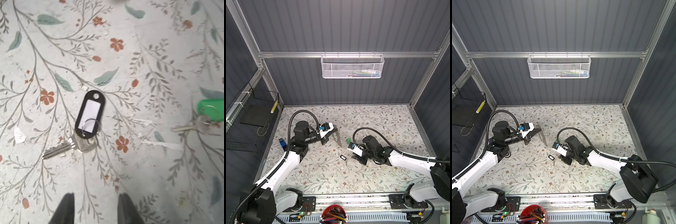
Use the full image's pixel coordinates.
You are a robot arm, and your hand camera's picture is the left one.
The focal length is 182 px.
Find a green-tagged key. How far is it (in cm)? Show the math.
Pixel: (217, 111)
Opposite edges: (218, 99), (219, 122)
Apparent size = √((219 − 218)² + (122 − 99)²) = 23 px
True size ≈ 2.3 cm
Depth = focal length × true size / apparent size = 182 × 2.3 / 23 = 18.2 cm
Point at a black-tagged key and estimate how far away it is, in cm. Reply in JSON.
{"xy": [89, 116], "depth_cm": 18.2}
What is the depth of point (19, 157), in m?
0.170
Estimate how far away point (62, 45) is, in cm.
20.5
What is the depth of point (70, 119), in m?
0.183
